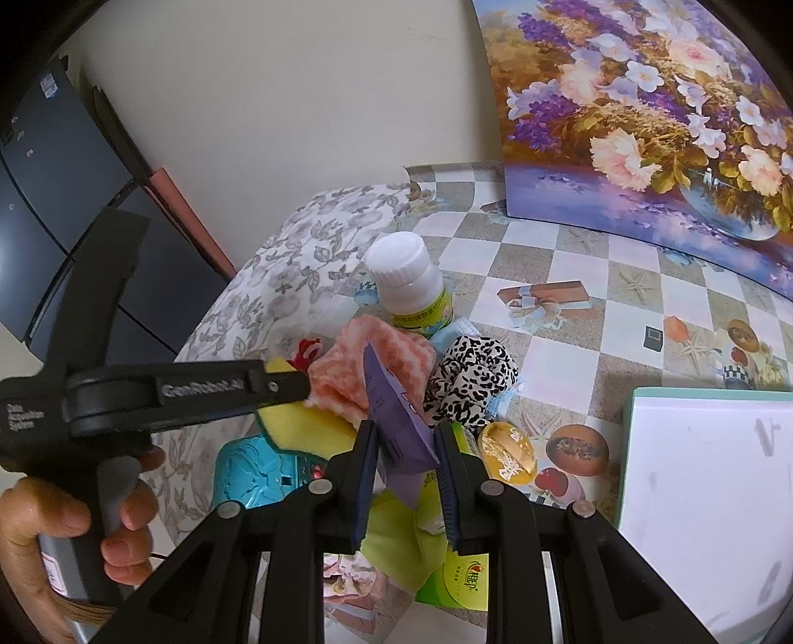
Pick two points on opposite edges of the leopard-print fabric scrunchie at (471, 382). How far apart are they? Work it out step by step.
Actual size: about 5.1 cm
Edge pixels: (438, 365), (495, 398)
Size in the image = sqrt((495 - 438)^2 + (398 - 365)^2) = 66 px
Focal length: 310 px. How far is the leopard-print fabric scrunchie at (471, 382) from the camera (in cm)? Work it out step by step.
Distance from the camera = focal length * actual size / size in the image = 310 * 5.1 / 66 = 24.0 cm
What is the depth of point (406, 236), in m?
0.236
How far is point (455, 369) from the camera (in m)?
0.230
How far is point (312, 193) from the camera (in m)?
0.682
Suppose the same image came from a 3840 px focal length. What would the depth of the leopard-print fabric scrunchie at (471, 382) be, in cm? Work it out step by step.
Distance from the camera = focal length * actual size / size in the image = 3840 * 5.1 / 66 = 296.7 cm
